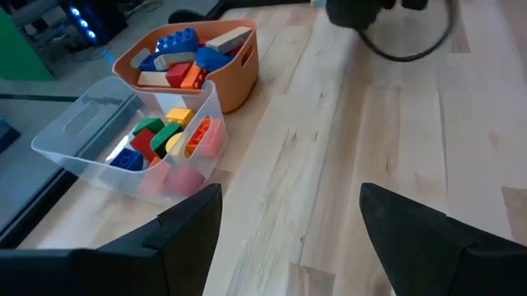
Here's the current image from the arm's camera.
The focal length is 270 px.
What side-to-side motion aligns the claw with the orange tub at (237, 78)? Roughly is fine. Don't use digits.
left: five centimetres
I need the approach-axis distance from the fingertips to the orange tub at (237, 78). Roughly is fine. Don't use digits.
twenty-eight centimetres
Say whether I should move up or down, in my camera's view, to point at the orange tub at (237, 78).
up
